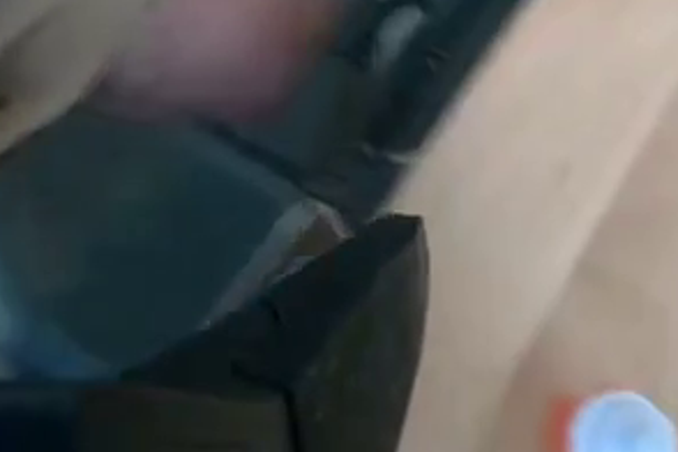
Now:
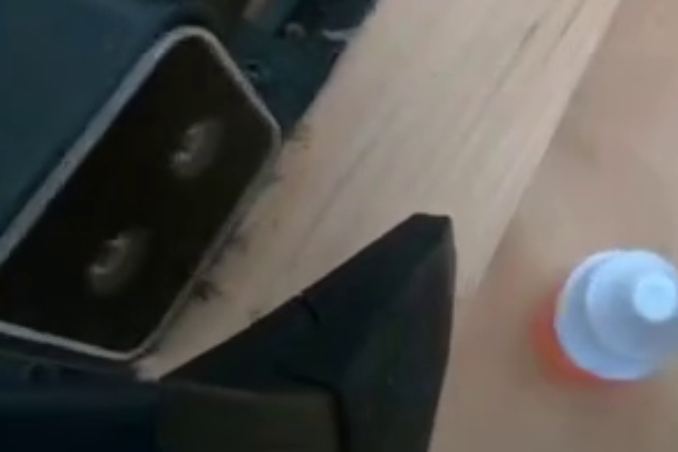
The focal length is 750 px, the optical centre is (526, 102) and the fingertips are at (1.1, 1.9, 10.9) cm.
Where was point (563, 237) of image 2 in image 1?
[578, 356]
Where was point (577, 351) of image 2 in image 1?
out of view
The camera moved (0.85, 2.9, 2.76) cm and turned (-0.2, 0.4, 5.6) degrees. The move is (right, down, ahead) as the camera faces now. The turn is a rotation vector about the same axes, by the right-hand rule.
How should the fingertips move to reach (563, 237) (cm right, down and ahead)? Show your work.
Same point in image 1: (578, 356)
Lens distortion: small
With the camera's turn undone = (578, 356) rotated by (0.2, -0.4, -5.6) degrees = (597, 347)
Parallax in y = 347 − 237 = 110 px
Pixels from centre = 347 − 102 = 245 px
Depth = (focal length × move down − pixels from centre × move ahead) ÷ parallax = (750 × 2.9 − 245 × 2.76) ÷ 110 = (2175 − 676.2) ÷ 110 = 1498.8 ÷ 110 = 13.6 cm
Right of the camera = (x − centre x) × depth ÷ focal length = (563 − 526) × 13.6 ÷ 750 = 0.7 cm
Down from the camera = (y − centre y) × depth ÷ focal length = (237 − 102) × 13.6 ÷ 750 = 2.4 cm
Offset = (right, down, depth) − fingertips = (0.7, 2.4, 13.6) − (1.1, 1.9, 10.9) = (-0.4, 0.5, 2.7) cm
If I closed now, would that point be between the fingertips? no
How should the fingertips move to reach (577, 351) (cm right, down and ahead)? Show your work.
Same point in image 1: out of view, so can't triangulate
Estimated depth ≈ 10.0 cm
Right of the camera = (x − centre x) × depth ÷ focal length = (577 − 526) × 10.0 ÷ 750 = 0.7 cm
Down from the camera = (y − centre y) × depth ÷ focal length = (351 − 102) × 10.0 ÷ 750 = 3.3 cm
Offset = (right, down, depth) − fingertips = (0.7, 3.3, 10.0) − (1.1, 1.9, 10.9) = (-0.4, 1.4, -0.9) cm
If I closed now, would that point be between the fingertips? maybe
